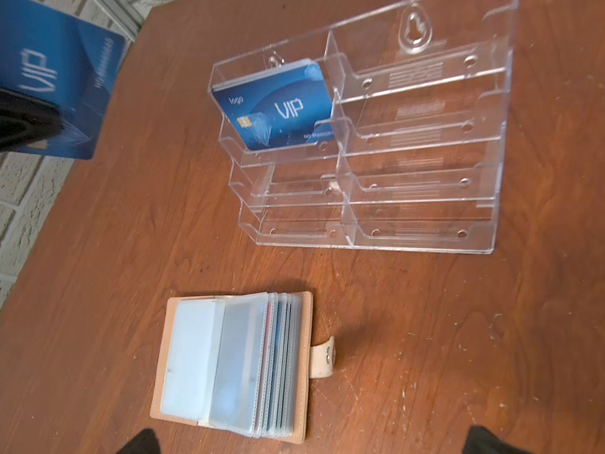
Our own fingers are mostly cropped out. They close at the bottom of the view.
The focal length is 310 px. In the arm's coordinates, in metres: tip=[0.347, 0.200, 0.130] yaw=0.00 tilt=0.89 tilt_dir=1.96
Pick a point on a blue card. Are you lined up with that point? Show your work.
Blue card: at (275, 104)
Spot straight below the gripper: (398, 416)
Gap right in the image ≈ -0.055 m
Gap up in the image ≈ 0.195 m
Image right, in the arm's axes = (cos(yaw), sin(yaw)) = (cos(0.00), sin(0.00)) = (1.000, 0.000)
Image up, in the arm's axes = (-sin(yaw), cos(yaw)) = (0.000, 1.000)
Move = gap right × image right + gap up × image up = -0.055 × (1.000, 0.000) + 0.195 × (0.000, 1.000) = (-0.055, 0.195) m
Goal = tip + move = (0.347, 0.200) + (-0.055, 0.195) = (0.292, 0.395) m
Length of the move = √((-0.055)² + 0.195²) = 0.203 m
Lined up (within 0.02 m)? 0.203 ≥ 0.02, so no
